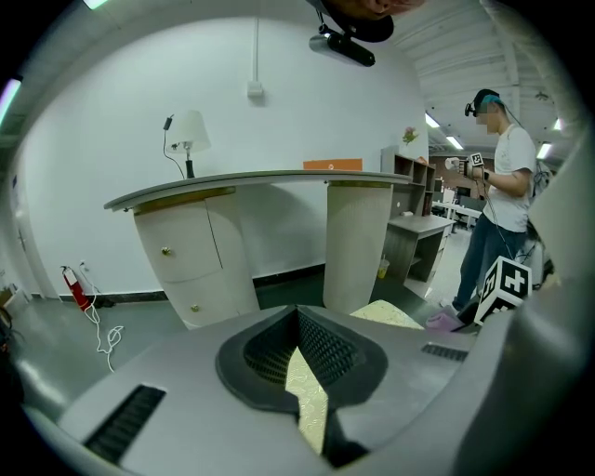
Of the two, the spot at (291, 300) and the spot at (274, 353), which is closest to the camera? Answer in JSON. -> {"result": "spot at (274, 353)"}
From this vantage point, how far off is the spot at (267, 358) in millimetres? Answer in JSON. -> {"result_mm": 70}
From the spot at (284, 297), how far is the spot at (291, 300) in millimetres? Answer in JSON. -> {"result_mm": 59}
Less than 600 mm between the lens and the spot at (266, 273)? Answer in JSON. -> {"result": false}
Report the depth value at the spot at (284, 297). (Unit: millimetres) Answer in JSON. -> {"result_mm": 938}
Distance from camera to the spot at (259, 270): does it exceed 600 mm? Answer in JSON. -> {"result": true}
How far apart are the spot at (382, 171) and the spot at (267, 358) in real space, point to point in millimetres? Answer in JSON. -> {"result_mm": 1375}
